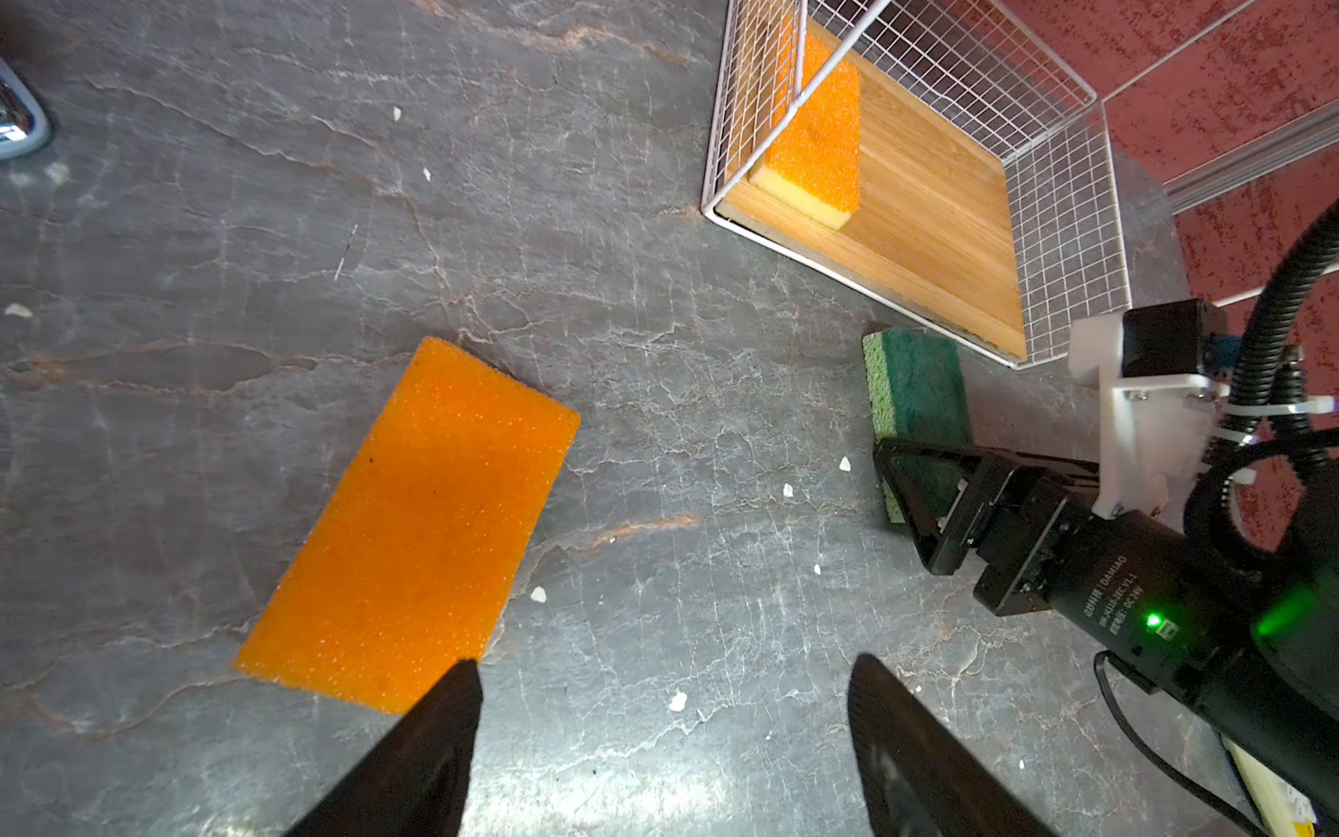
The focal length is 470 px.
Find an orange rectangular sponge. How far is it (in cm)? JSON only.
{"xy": [392, 591], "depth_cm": 16.0}
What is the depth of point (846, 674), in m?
0.258
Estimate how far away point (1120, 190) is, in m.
0.582
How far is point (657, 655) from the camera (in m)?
0.215
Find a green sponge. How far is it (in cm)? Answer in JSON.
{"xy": [913, 370], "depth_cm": 30.4}
